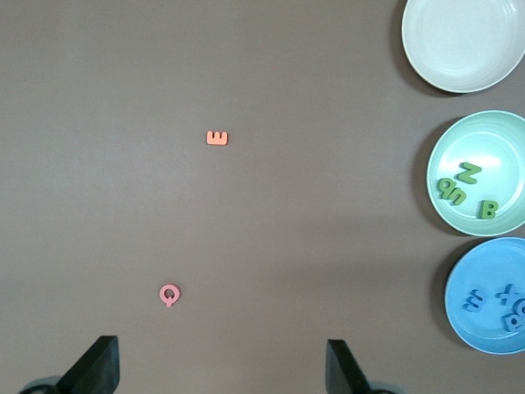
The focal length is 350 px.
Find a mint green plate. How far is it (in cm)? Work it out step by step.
Pixel: (480, 171)
Edge pixels: (480, 112), (480, 235)
Apparent size = 235 - 112 = 123 px
Physical size ≈ 19.4 cm
Depth = focal length × physical size / apparent size = 350 × 19.4 / 123 = 55.2 cm
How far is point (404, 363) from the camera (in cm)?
60.7
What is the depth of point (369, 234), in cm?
58.7
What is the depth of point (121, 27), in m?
0.558
